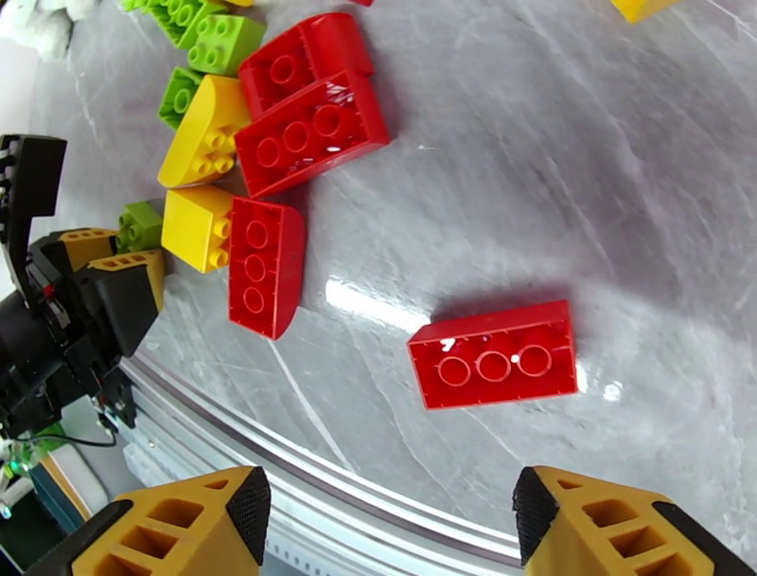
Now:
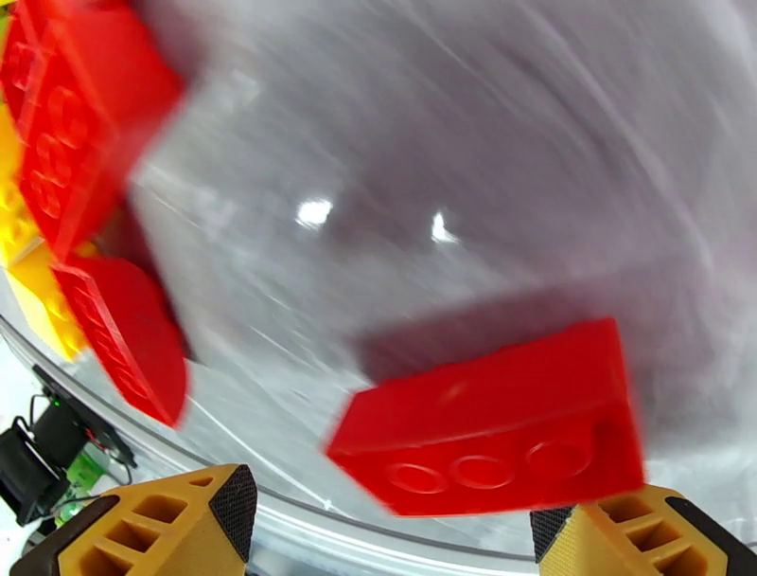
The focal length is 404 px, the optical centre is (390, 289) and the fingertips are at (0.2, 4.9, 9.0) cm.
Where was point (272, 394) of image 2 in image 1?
[351, 333]
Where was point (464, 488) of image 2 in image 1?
[481, 380]
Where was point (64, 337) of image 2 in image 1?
[211, 254]
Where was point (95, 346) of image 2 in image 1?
[232, 267]
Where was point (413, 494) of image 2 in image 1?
[447, 385]
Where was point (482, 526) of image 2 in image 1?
[461, 479]
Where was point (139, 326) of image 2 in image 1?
[288, 257]
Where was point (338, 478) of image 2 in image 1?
[367, 421]
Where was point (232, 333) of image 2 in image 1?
[345, 282]
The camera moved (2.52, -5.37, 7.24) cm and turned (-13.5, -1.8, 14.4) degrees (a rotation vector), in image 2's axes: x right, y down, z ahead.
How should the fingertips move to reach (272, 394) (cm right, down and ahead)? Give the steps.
Match in image 1: (351, 333)
Lens distortion: small
Without the rotation = (351, 333) rotated by (13.5, 1.8, -14.4) degrees = (364, 245)
Disparity in y = 245 - 394 = -149 px
Pixels from centre = 245 - 289 = -44 px
Depth = (focal length * move down - pixels from centre * move ahead) / disparity = (404 * (-5.37) - (-44) * 7.24) / (-149) = (-2169.48 - (-318.56)) / (-149) = -1850.92 / (-149) = 12.4 cm
Right of the camera ≈ -3.9 cm
Down from the camera ≈ 3.4 cm
Offset = (right, down, depth) - fingertips = (-3.9, 3.4, 12.4) - (0.2, 4.9, 9.0) = (-4.1, -1.5, 3.4) cm
Would closing now pinch that exact spot? no
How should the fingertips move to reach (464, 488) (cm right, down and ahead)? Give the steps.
Match in image 1: (481, 380)
Lens distortion: too large to triangulate
Depth by eye ≈ 7.6 cm
Right of the camera ≈ 1.6 cm
Down from the camera ≈ 4.2 cm
Offset = (right, down, depth) - fingertips = (1.6, 4.2, 7.6) - (0.2, 4.9, 9.0) = (1.4, -0.7, -1.4) cm
Would closing now pinch that exact spot? maybe
